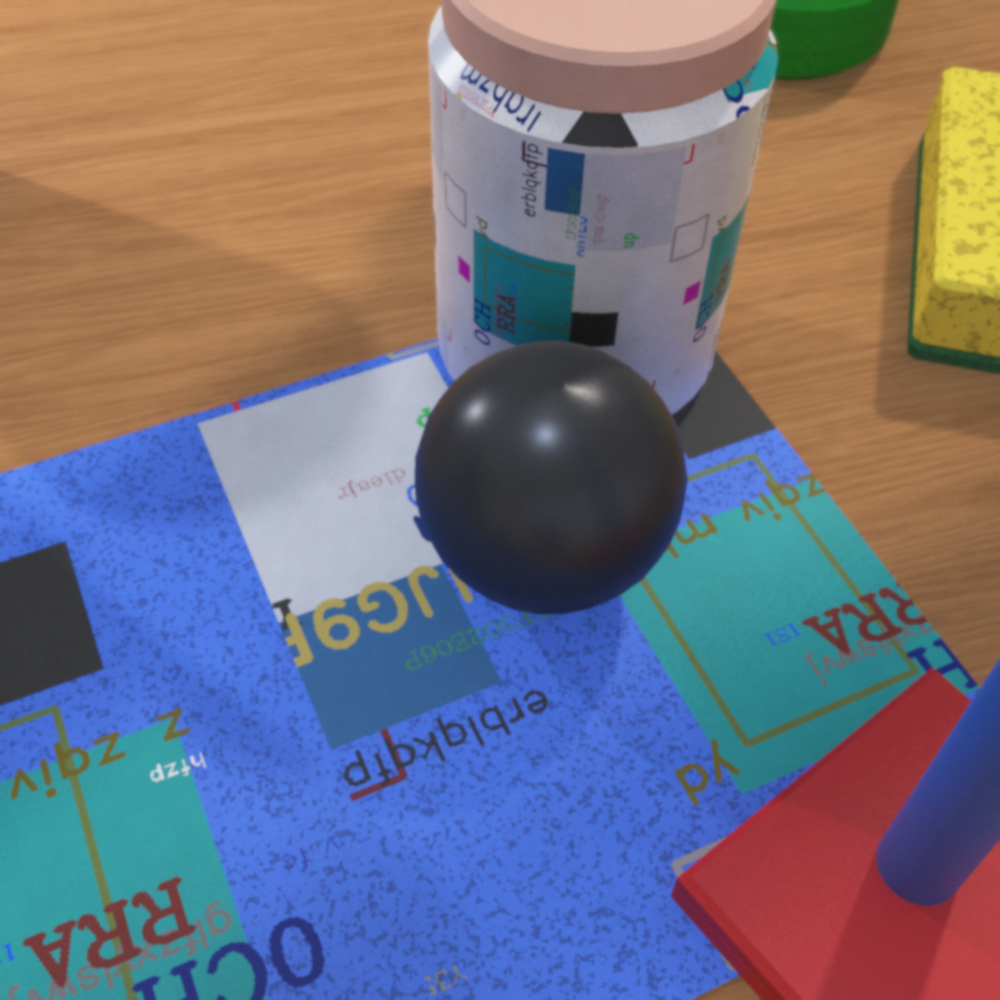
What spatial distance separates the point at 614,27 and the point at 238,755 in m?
0.186

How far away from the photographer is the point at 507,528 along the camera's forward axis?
27.5 cm

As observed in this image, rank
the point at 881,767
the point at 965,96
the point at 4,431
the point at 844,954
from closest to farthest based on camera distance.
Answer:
the point at 844,954, the point at 881,767, the point at 4,431, the point at 965,96

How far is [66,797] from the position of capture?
28.6 centimetres

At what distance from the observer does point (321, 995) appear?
0.260 metres

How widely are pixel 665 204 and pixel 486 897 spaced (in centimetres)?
16.2

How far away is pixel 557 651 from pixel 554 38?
0.476 ft

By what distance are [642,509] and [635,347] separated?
0.200 ft

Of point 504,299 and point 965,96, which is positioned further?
point 965,96

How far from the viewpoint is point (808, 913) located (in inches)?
10.13

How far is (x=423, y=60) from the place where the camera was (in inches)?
18.61

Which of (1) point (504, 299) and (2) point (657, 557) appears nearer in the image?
(2) point (657, 557)

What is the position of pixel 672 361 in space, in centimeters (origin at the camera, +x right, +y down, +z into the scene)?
(4.7, -3.7, 33.4)

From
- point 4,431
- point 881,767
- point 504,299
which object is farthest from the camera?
point 4,431

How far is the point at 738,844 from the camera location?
0.266 meters

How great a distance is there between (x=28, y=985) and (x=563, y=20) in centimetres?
23.4

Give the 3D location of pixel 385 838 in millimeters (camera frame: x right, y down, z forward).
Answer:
(-26, 77, 281)

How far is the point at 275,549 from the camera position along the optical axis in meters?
0.330

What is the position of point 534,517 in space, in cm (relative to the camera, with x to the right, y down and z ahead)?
(0.8, 0.4, 27.2)

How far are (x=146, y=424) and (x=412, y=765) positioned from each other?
0.134 m

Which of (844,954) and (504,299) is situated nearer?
(844,954)

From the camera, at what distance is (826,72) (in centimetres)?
46.4

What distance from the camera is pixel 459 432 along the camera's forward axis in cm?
28.0
